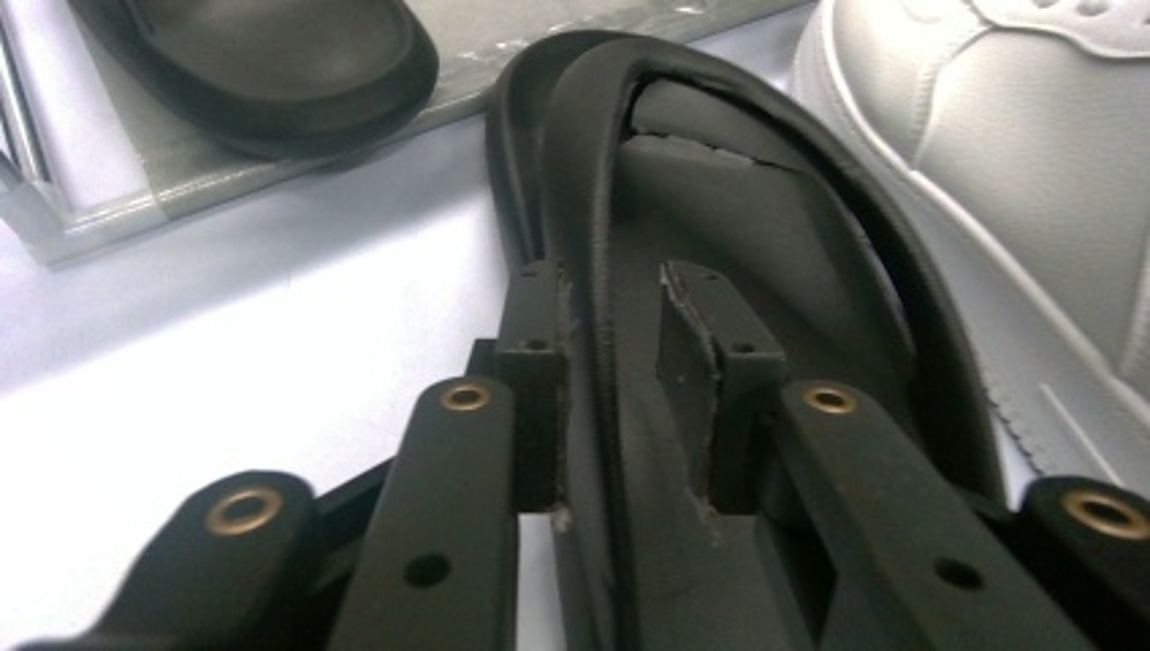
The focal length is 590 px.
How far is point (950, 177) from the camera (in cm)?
17.8
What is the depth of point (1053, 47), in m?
0.16
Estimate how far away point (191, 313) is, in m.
0.17
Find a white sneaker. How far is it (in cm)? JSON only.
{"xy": [980, 93], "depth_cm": 17.4}
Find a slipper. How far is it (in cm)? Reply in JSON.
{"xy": [302, 77], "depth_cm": 18.1}
